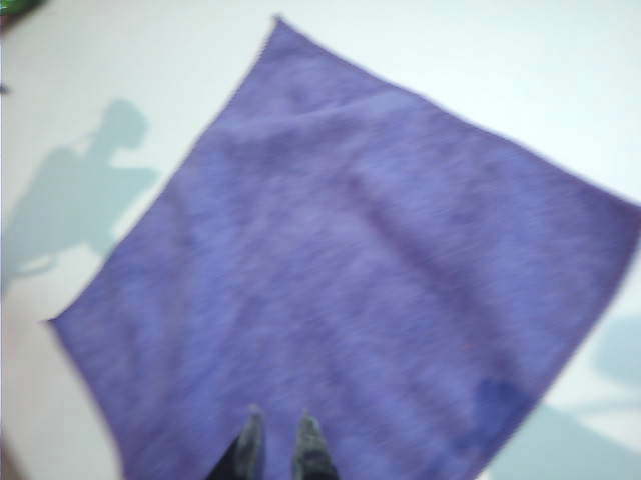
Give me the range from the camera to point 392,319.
249 mm from the camera.
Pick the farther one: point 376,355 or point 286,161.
Point 286,161, I'd say.
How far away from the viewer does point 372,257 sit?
Roughly 266 mm from the viewpoint.
